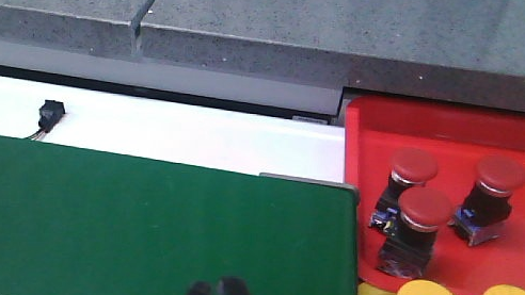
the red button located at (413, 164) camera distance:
420 mm
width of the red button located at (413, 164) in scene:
35 mm
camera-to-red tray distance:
568 mm
